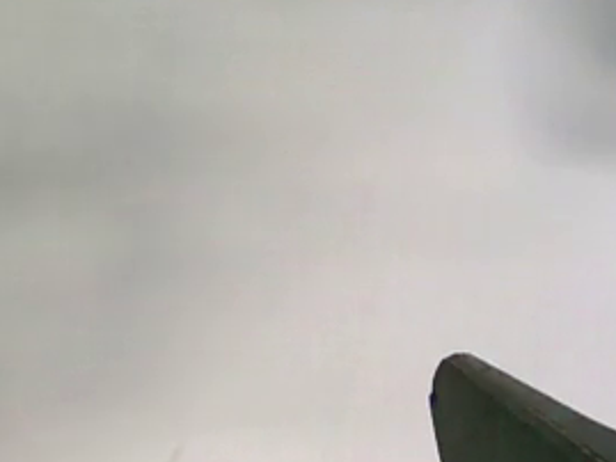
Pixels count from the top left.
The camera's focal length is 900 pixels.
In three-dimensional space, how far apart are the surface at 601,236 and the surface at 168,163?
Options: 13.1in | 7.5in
7.5in
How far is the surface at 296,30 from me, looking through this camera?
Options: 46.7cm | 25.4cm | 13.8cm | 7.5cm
25.4cm
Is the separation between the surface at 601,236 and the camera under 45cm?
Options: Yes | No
Yes
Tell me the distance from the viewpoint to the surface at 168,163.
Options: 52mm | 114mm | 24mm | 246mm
246mm
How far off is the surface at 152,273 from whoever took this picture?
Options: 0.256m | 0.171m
0.256m
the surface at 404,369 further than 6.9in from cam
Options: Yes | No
Yes
